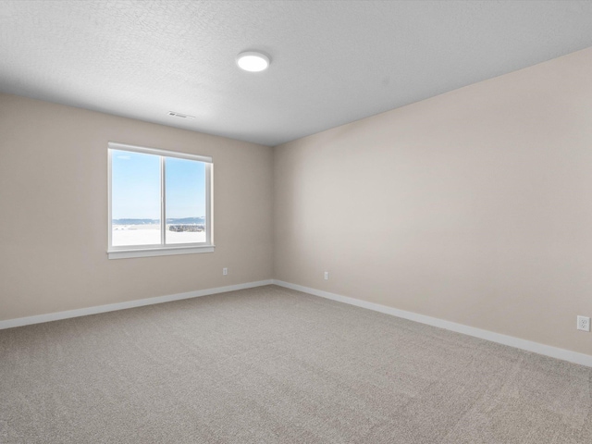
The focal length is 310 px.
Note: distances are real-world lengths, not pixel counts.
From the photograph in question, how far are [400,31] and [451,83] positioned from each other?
47.3 inches

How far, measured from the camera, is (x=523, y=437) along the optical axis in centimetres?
170

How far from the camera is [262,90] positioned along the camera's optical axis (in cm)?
333

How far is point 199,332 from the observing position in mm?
3314

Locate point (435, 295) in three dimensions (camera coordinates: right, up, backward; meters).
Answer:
(1.58, -0.84, -3.52)

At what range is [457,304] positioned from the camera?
3334 mm

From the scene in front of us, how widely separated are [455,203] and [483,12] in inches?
71.2

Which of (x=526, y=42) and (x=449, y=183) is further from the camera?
(x=449, y=183)

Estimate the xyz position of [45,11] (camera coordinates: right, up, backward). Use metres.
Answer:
(-1.68, 1.41, -2.07)

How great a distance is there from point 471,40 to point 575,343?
263cm

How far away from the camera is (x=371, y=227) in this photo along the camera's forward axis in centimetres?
421

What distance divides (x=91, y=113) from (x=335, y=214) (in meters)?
3.53

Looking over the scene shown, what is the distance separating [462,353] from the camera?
277cm

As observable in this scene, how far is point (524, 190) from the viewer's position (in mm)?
2855

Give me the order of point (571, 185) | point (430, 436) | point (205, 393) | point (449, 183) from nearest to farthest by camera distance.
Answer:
point (430, 436) → point (205, 393) → point (571, 185) → point (449, 183)

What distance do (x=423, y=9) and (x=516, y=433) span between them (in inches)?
104

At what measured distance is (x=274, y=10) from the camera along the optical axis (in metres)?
2.07

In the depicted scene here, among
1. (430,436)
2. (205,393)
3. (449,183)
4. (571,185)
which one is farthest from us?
(449,183)

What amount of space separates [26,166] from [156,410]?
10.6ft

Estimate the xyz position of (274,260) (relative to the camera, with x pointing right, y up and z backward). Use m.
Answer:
(-0.41, -0.73, -5.87)

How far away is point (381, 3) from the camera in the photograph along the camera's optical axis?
2.00 meters

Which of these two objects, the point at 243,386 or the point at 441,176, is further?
the point at 441,176

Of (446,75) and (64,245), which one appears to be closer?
(446,75)
